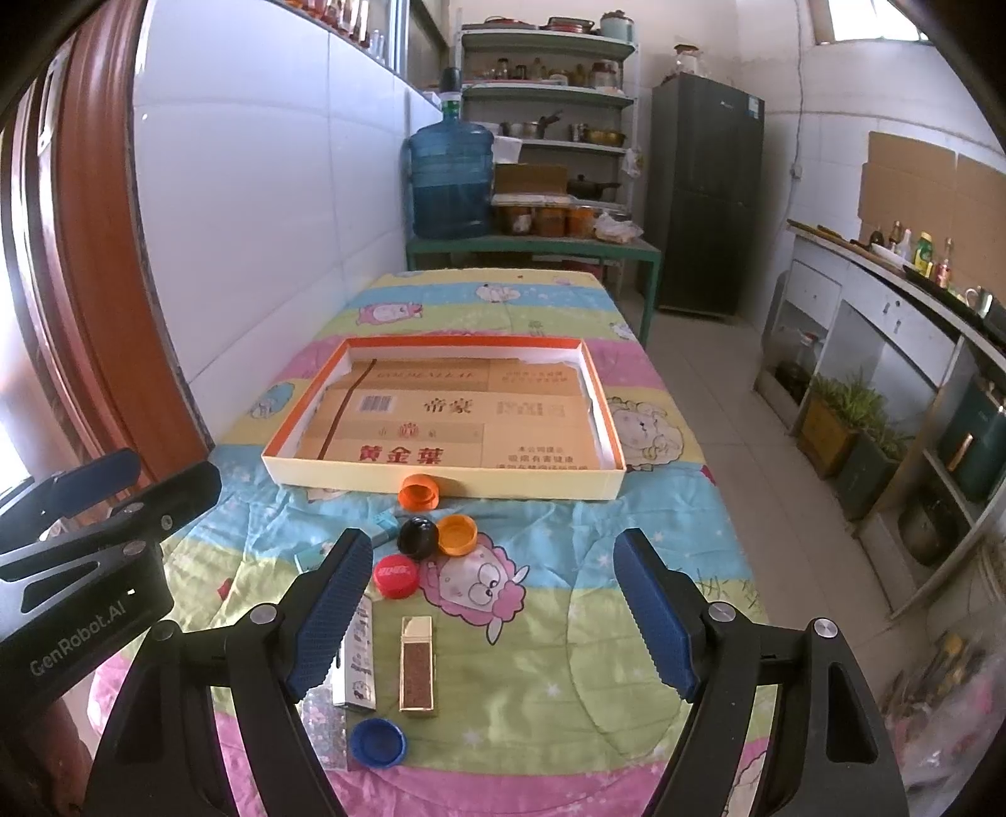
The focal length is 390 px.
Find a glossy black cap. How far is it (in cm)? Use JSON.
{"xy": [417, 537], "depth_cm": 25.2}
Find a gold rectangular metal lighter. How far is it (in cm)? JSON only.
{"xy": [417, 666], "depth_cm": 18.0}
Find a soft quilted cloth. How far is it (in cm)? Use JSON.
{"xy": [566, 628], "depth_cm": 21.5}
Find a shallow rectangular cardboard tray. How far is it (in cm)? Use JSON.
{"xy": [439, 481], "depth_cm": 28.8}
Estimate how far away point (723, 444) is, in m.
1.152
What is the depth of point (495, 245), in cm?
109.5
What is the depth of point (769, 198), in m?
1.540
